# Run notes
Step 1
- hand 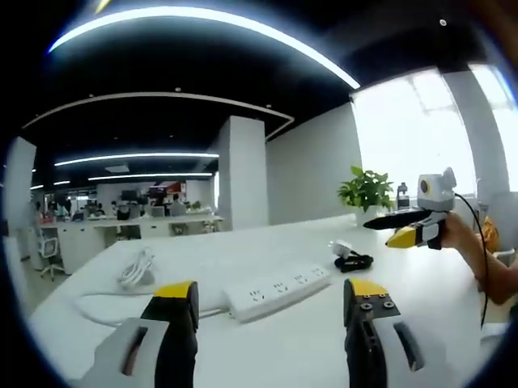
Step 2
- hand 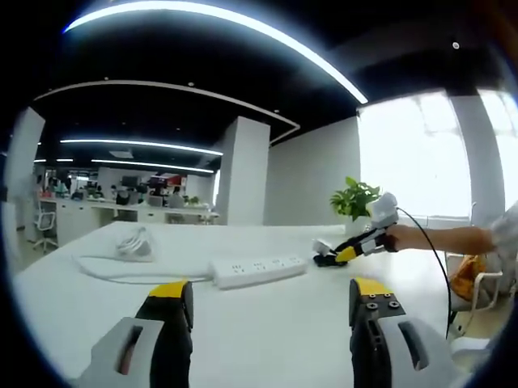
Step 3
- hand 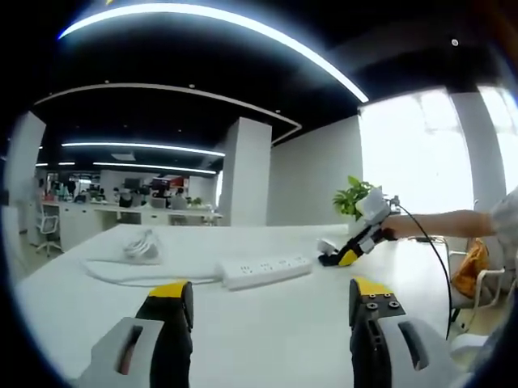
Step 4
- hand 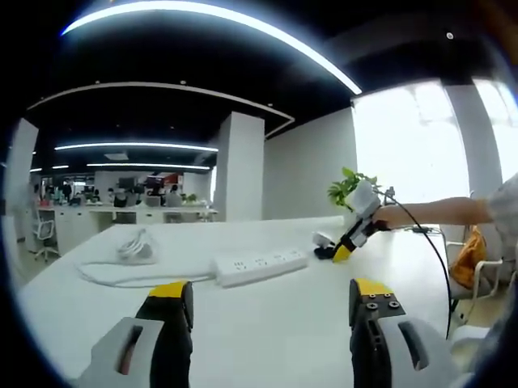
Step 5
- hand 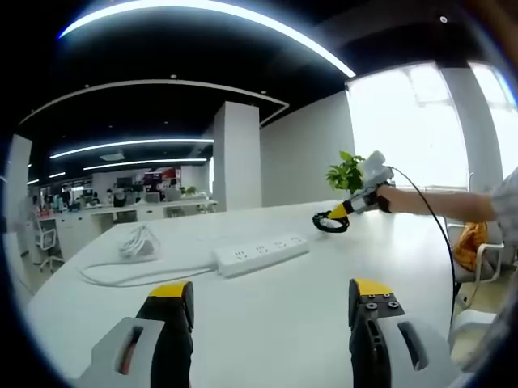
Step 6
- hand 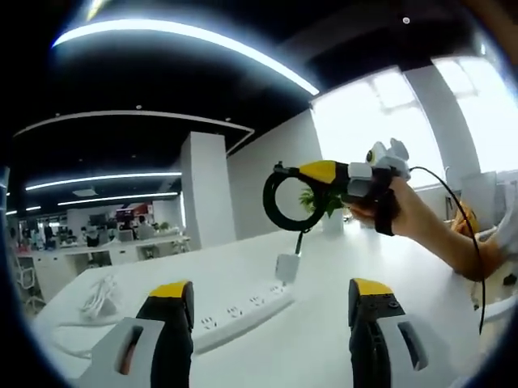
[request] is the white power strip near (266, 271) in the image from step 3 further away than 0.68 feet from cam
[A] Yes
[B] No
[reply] A
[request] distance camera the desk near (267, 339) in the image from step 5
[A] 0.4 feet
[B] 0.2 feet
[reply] A
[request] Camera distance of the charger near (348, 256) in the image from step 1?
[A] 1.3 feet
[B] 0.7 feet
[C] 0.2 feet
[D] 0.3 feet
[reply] A
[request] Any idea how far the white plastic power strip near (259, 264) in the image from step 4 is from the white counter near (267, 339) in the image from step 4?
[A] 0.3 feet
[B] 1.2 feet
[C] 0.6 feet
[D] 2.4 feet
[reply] C
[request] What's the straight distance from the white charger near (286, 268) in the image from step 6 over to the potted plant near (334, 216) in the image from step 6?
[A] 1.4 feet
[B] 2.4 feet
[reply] B
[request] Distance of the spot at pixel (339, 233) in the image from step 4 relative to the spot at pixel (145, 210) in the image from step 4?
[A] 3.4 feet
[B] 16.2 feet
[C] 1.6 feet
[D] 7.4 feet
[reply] D
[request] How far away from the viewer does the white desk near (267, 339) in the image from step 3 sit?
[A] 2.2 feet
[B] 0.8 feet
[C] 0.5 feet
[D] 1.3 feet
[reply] C
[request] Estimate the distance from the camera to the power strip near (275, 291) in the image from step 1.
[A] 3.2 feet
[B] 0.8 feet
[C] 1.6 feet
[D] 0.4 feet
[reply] B
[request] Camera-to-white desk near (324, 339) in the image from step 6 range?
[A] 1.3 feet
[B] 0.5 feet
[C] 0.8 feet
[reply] B
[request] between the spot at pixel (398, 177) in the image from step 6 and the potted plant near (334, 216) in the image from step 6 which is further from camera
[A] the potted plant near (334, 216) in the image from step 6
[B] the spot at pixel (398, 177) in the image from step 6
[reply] A
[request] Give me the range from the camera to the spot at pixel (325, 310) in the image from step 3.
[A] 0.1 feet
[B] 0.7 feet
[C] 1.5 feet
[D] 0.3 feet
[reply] B
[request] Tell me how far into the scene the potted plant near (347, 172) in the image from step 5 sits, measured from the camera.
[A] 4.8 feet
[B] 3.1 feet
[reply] B
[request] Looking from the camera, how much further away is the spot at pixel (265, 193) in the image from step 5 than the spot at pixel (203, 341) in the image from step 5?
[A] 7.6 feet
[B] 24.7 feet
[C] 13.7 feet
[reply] C
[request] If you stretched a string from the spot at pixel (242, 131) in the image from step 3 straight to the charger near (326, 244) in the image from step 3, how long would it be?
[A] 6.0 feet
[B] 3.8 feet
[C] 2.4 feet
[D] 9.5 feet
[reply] D
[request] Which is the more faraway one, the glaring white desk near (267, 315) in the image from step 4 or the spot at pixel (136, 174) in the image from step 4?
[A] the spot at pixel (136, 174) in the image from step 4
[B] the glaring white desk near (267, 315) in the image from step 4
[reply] A
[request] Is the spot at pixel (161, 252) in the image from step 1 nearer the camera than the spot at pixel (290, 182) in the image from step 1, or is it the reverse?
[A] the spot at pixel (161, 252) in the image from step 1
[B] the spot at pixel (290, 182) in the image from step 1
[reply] A
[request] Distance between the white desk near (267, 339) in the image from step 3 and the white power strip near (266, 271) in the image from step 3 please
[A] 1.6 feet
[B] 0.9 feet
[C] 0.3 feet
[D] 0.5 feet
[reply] D
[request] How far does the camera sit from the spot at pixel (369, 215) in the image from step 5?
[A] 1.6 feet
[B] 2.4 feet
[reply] B
